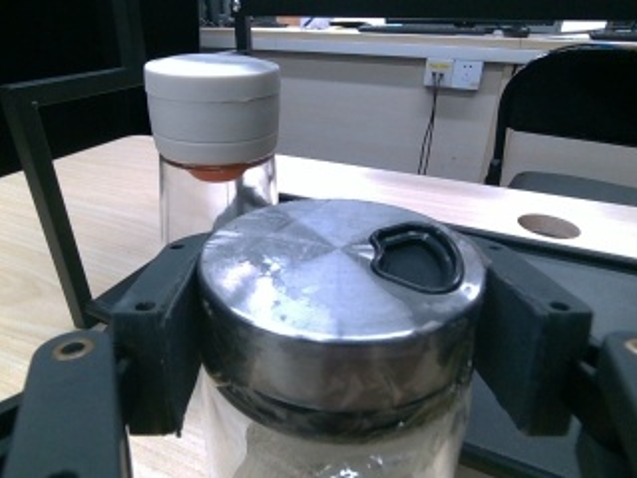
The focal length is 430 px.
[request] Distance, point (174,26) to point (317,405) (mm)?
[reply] ~1627 millimetres
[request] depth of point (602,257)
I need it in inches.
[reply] ~12.9 inches
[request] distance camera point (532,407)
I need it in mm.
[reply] ~75 millimetres
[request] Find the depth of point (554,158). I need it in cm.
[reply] ~147.8 centimetres
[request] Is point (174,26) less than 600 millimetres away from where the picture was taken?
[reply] nope
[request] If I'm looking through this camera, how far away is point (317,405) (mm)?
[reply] ~67 millimetres
